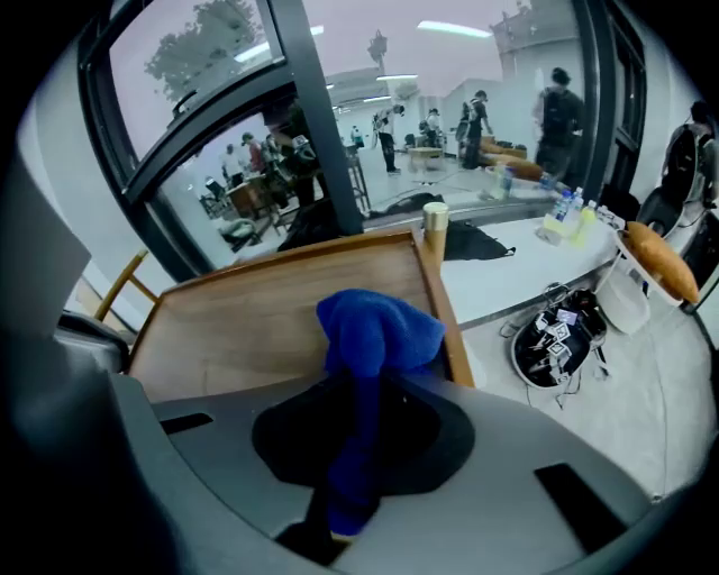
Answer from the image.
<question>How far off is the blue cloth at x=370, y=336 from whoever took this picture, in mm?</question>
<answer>97 millimeters</answer>
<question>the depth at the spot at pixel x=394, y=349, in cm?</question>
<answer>10 centimeters</answer>
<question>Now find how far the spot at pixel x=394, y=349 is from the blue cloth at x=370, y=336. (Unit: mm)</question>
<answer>17 millimeters</answer>
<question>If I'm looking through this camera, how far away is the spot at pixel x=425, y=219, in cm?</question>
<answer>16 centimeters</answer>
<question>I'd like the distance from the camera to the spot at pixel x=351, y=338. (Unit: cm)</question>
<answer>10 centimeters</answer>
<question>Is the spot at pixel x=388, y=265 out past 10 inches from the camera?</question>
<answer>no</answer>
